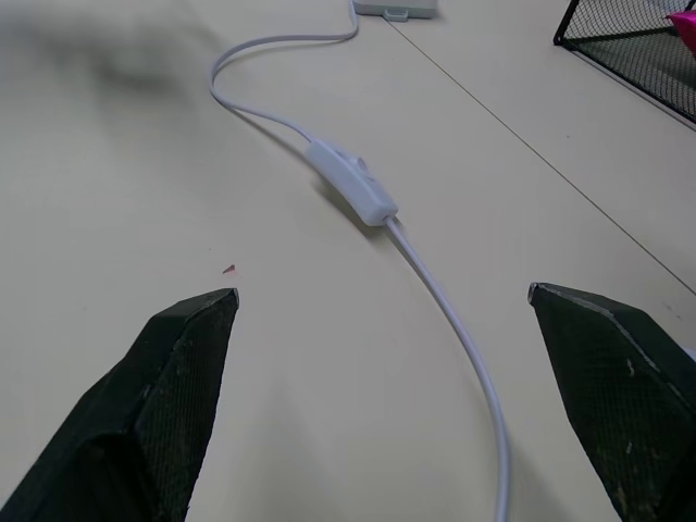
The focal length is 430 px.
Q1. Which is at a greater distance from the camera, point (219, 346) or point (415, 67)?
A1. Point (415, 67).

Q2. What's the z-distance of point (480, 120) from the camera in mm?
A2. 324mm.

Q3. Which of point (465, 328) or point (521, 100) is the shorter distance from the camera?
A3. Point (465, 328).

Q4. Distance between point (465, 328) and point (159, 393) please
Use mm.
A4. 158mm.

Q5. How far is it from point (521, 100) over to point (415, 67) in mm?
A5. 92mm.

